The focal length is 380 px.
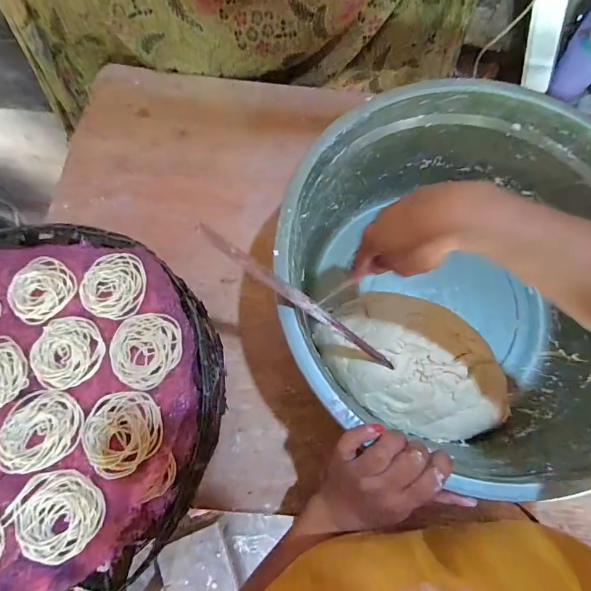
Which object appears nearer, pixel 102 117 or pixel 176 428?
pixel 176 428

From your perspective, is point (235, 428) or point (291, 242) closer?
point (291, 242)

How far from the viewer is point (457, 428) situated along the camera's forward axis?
0.42 metres

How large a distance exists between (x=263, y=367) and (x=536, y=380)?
349 millimetres

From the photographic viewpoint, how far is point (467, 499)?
1.043 ft

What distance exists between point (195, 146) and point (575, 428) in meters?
0.61

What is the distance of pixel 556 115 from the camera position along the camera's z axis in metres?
0.42

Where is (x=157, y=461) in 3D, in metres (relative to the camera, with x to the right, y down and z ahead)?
(-0.129, 0.154, 0.358)

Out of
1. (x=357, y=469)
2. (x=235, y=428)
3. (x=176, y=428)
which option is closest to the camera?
(x=357, y=469)

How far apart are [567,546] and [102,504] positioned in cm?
37.9

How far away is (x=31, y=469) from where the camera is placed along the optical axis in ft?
1.18

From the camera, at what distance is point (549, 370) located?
48.7cm

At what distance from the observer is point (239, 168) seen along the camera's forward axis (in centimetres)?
59.1

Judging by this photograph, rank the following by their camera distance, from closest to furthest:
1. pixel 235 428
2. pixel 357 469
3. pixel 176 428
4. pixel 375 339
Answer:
1. pixel 357 469
2. pixel 176 428
3. pixel 375 339
4. pixel 235 428

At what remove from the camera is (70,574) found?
33.3 cm

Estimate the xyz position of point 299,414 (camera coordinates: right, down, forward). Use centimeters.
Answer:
(0.5, 14.8, 48.1)

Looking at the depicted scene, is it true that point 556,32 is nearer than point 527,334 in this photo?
No

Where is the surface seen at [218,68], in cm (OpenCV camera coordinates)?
(-13.5, -39.7, 67.4)

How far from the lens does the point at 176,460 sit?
36.1cm

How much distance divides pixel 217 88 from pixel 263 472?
22.76 inches

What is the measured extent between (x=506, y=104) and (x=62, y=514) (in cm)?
61.9

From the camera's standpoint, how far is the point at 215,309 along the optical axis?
0.51 meters

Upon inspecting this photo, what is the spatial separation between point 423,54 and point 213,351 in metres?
0.62
